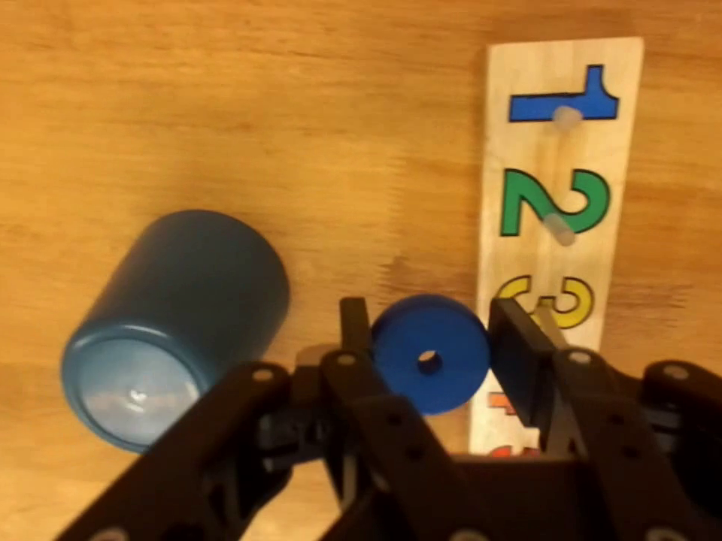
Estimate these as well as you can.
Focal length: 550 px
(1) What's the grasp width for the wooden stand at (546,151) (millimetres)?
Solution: Looks like 56 millimetres.
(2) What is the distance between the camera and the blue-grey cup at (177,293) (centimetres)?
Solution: Roughly 19.2 centimetres from the viewpoint.
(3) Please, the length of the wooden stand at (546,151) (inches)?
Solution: It's 4.3 inches long.
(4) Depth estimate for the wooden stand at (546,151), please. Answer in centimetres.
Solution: Roughly 22.0 centimetres from the viewpoint.
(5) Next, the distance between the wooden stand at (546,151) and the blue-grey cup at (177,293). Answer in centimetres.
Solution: approx 15.2 centimetres
